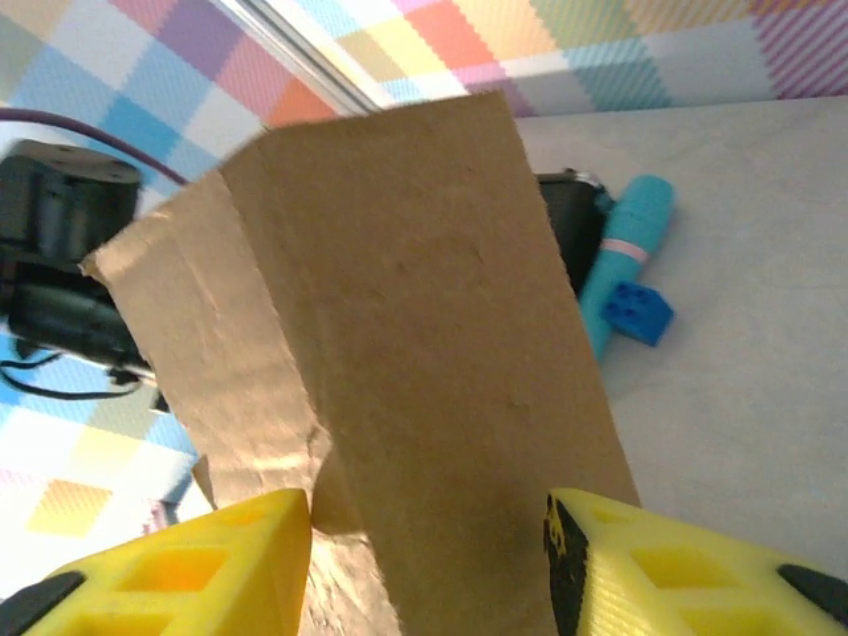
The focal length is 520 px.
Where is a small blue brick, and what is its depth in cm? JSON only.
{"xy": [636, 312], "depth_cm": 37.7}
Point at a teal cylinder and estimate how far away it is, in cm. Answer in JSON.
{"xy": [634, 239], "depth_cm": 40.8}
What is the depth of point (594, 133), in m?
0.538
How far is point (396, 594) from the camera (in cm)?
8.7
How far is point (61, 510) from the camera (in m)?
0.771
